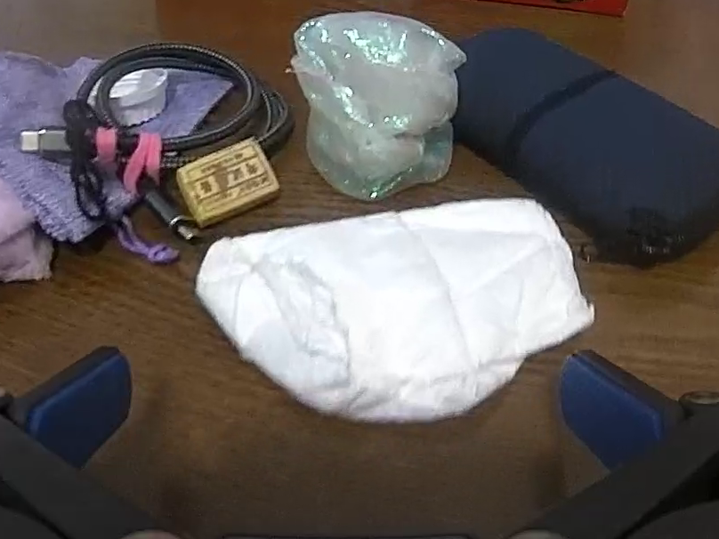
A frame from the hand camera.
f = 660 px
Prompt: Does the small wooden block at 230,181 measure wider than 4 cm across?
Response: No.

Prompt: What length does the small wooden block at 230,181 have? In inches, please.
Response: 1.3 in.

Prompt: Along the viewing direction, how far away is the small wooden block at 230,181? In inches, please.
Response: 9.0 in.

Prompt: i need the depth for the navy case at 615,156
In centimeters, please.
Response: 21.1 cm.

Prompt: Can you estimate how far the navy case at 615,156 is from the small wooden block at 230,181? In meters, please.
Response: 0.133 m.

